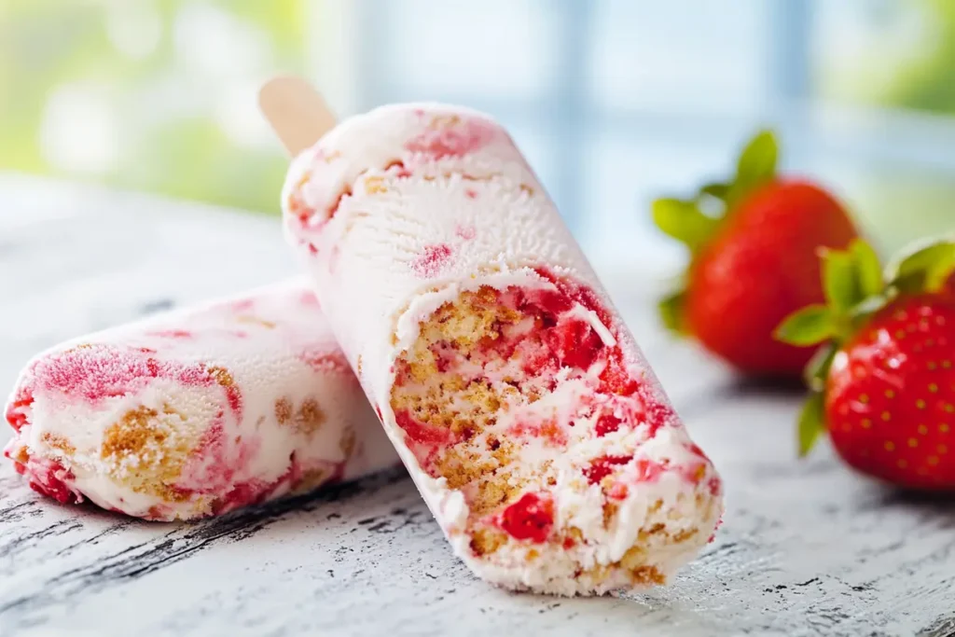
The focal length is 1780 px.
The segment joining the wooden popsicle stick at (295, 112) and the ice cream bar at (495, 356) has a length of 2.4 inches.
A string stretched from the red strawberry at (751, 260) to the strawberry leaves at (712, 212) would measure 0.7 inches.
Straight-line distance, the spot at pixel (626, 365) to the spot at pixel (667, 524): 1.0 inches.
The range from the camera to the wooden popsicle stick is 12.0 inches.
